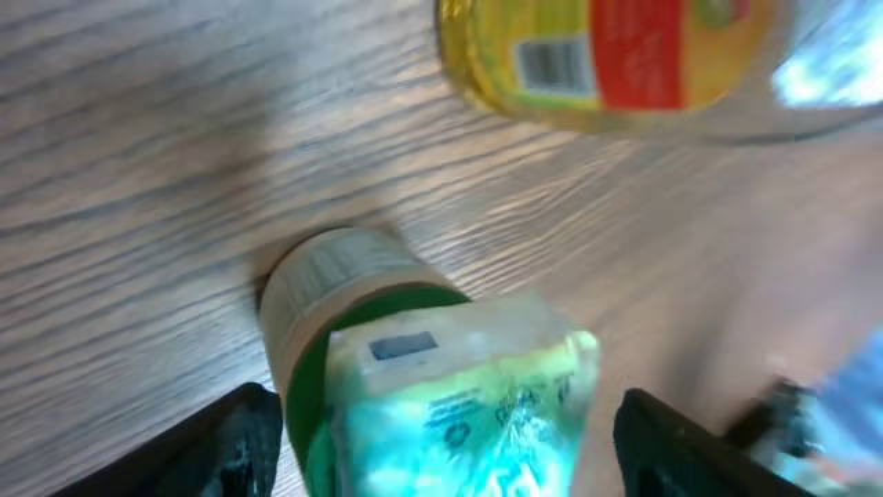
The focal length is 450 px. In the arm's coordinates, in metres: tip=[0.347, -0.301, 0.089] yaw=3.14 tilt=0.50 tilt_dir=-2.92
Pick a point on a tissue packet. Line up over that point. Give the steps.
Tissue packet: at (462, 401)
Spot straight below the gripper: (438, 407)
Gap right in the image ≈ -0.003 m
Gap up in the image ≈ 0.014 m
Image right, in the arm's axes = (cos(yaw), sin(yaw)) = (cos(3.14), sin(3.14)) = (-1.000, 0.002)
Image up, in the arm's axes = (-sin(yaw), cos(yaw)) = (-0.002, -1.000)
Move = gap right × image right + gap up × image up = -0.003 × (-1.000, 0.002) + 0.014 × (-0.002, -1.000) = (0.003, -0.014) m
New position = tip + move = (0.347, -0.301) + (0.003, -0.014) = (0.350, -0.315) m
Distance to move = √(0.003² + (-0.014)²) = 0.014 m
Already lined up (within 0.02 m)? 0.014 < 0.02, so yes
